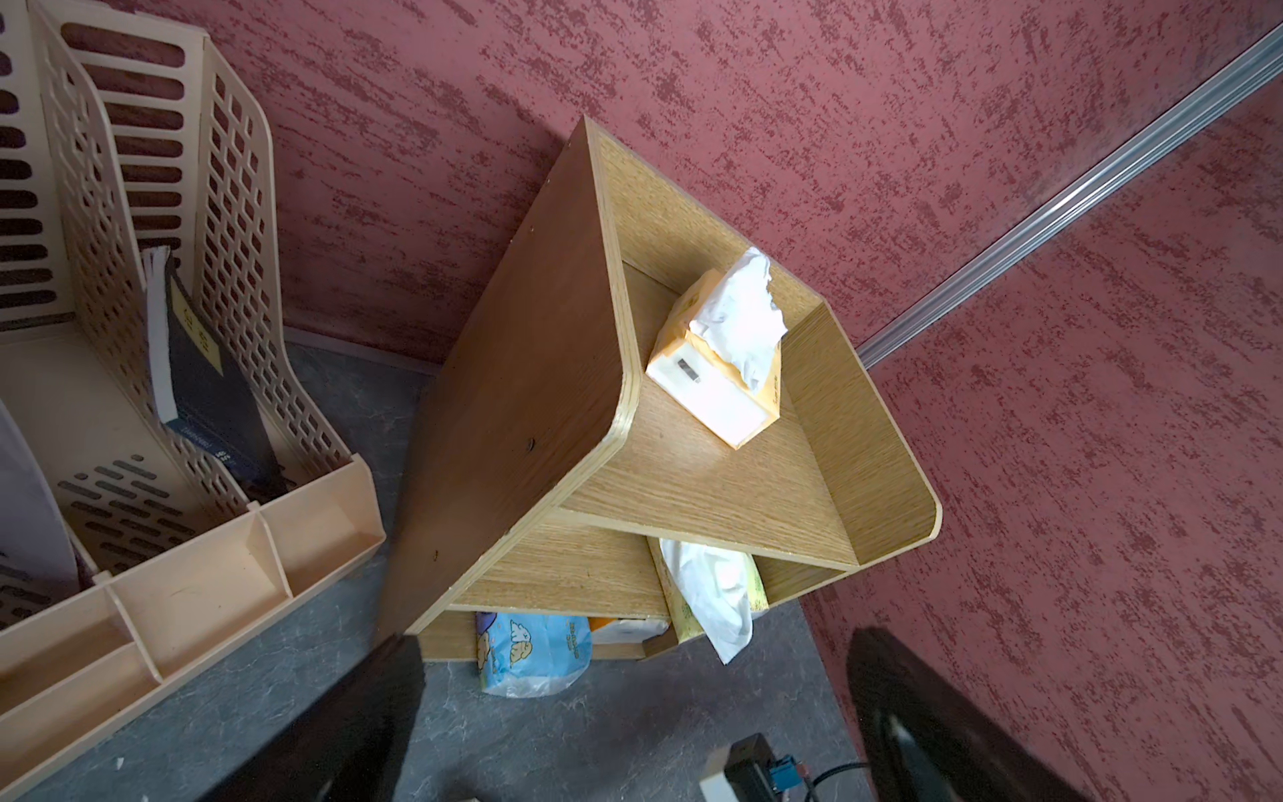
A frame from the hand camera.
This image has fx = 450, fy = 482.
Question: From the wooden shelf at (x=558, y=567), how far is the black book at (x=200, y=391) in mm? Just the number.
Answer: 292

